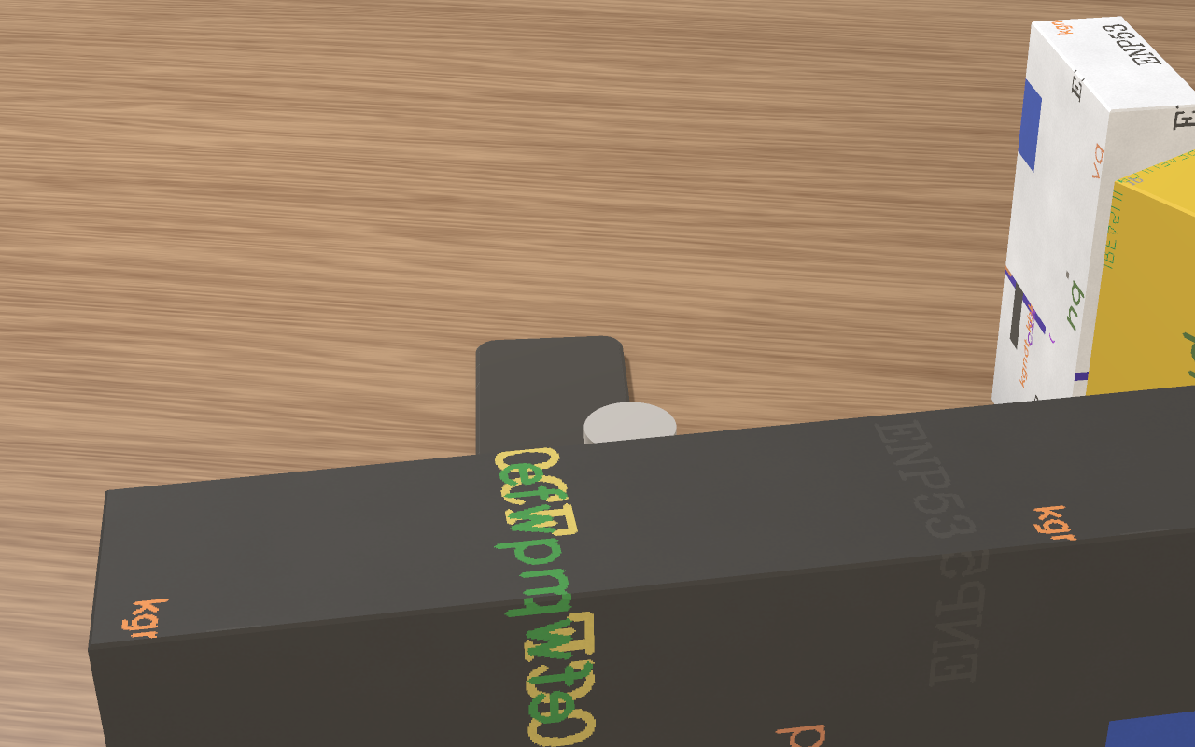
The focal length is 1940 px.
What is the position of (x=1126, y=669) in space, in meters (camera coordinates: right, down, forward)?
(0.122, 0.068, 0.448)

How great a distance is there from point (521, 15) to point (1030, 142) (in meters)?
0.567

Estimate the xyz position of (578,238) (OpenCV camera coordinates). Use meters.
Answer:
(-0.010, -0.070, 1.013)

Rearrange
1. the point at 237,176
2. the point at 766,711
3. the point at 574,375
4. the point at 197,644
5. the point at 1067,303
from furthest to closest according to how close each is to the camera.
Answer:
the point at 237,176 > the point at 574,375 > the point at 1067,303 > the point at 766,711 > the point at 197,644

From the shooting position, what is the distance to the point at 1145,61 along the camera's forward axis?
741 millimetres

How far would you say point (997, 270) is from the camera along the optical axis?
97.7cm

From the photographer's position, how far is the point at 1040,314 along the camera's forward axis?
79.5 centimetres

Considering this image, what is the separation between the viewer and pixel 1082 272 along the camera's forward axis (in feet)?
2.437

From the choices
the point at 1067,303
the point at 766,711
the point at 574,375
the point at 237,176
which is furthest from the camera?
the point at 237,176

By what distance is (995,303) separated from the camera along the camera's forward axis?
0.948 meters

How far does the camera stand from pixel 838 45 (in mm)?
1237

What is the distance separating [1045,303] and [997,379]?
0.257 ft

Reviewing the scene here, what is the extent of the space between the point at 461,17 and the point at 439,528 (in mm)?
899

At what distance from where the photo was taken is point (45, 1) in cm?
132.7

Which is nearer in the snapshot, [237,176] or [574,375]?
[574,375]

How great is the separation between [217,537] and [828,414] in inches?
18.55

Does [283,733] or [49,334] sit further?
[49,334]

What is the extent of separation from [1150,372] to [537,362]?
35.3 centimetres

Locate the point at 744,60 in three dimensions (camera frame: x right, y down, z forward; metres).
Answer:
(0.092, -0.196, 1.218)

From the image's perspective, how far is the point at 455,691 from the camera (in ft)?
1.380

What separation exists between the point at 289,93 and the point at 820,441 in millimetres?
783

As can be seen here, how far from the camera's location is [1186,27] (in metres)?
1.255
